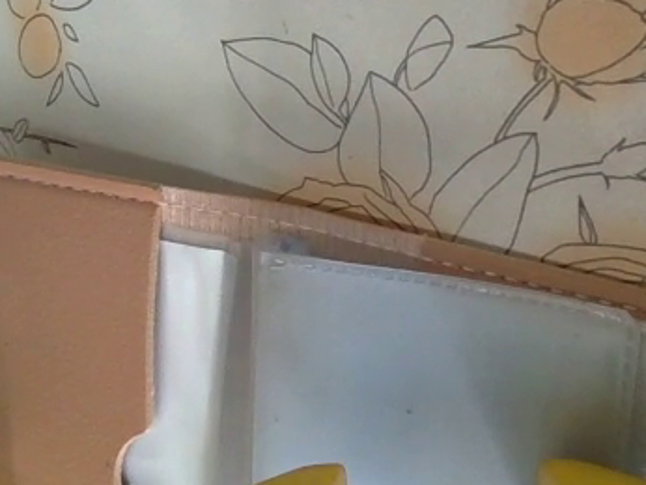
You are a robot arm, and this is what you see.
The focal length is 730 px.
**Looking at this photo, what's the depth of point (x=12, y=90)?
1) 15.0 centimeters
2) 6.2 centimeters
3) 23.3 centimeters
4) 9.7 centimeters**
1

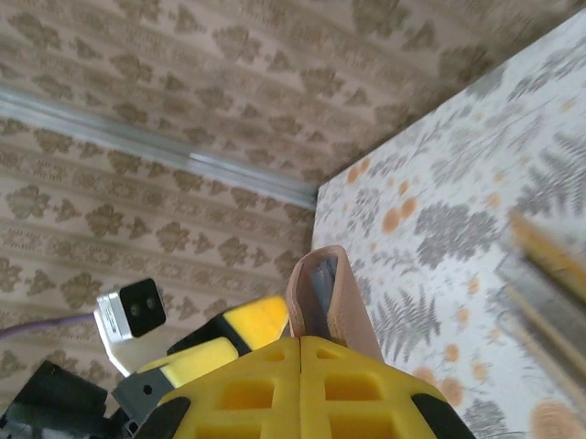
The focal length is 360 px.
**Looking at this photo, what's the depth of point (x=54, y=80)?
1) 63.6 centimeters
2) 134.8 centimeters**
1

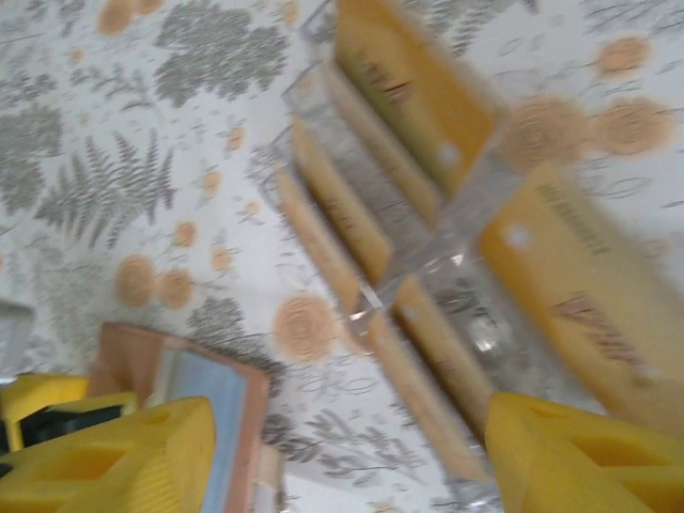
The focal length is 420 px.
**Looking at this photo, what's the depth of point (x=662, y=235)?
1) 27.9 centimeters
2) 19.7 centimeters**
2

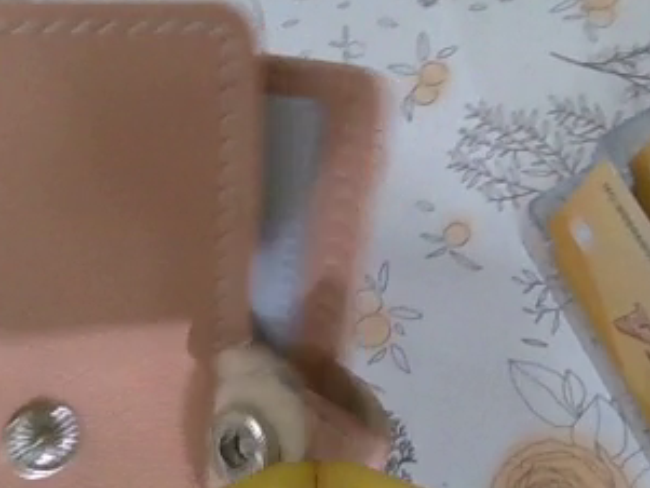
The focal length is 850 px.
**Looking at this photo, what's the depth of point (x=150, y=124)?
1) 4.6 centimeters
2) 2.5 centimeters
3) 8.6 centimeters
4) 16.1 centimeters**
3

